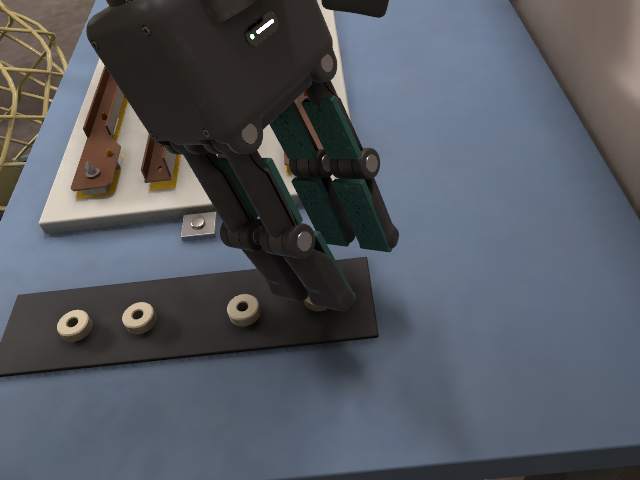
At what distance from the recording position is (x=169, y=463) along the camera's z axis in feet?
0.979

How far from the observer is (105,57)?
0.231 meters

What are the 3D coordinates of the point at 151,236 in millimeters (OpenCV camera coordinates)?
(-118, -2, 409)

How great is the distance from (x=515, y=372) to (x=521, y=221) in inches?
4.44

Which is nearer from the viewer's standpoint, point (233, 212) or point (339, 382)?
point (233, 212)

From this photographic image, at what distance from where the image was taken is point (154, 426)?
31.3 centimetres

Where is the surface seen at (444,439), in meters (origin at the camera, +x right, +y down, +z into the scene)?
(0.062, 0.100, 0.292)

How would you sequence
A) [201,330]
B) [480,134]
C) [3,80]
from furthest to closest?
[3,80] → [480,134] → [201,330]

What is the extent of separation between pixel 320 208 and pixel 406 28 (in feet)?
1.035

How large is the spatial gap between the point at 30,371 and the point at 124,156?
0.182 meters

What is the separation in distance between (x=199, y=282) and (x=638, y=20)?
1.037 ft

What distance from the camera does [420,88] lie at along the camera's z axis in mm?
494

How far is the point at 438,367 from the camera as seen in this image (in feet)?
1.047

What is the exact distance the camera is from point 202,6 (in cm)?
20.8

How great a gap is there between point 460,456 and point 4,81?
2.343m

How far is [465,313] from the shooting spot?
34.1 cm

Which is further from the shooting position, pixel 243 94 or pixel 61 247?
pixel 61 247

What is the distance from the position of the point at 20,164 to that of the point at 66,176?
634 millimetres

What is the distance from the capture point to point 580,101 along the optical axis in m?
0.449

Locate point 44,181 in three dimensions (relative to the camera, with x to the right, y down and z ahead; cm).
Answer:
(-21.8, -4.6, 46.2)

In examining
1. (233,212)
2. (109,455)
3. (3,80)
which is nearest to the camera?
(233,212)

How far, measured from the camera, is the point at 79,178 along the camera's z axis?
16.74 inches

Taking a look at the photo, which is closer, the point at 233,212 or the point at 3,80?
the point at 233,212
